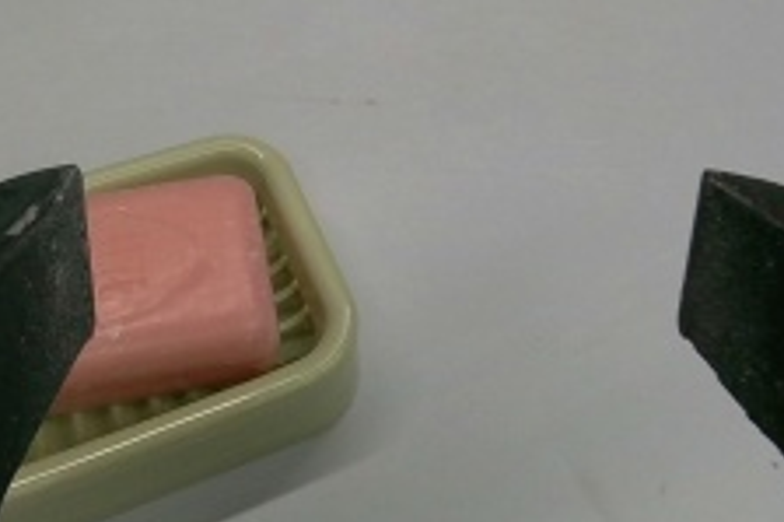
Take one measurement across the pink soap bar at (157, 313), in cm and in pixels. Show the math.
True size ≈ 5.2 cm
Opposite edges: (139, 191), (169, 391)
Size in pixels = √((169 - 139)² + (391 - 191)²) = 202 px
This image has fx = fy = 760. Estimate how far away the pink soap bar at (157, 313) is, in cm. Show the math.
Depth = focal length · true size / size in pixels = 760 · 5.2 / 202 = 19.6 cm
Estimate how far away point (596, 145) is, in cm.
27.0
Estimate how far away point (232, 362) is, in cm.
18.3
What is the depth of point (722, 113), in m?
0.280
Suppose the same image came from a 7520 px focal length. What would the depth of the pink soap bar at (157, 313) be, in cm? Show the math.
Depth = focal length · true size / size in pixels = 7520 · 5.2 / 202 = 193.6 cm
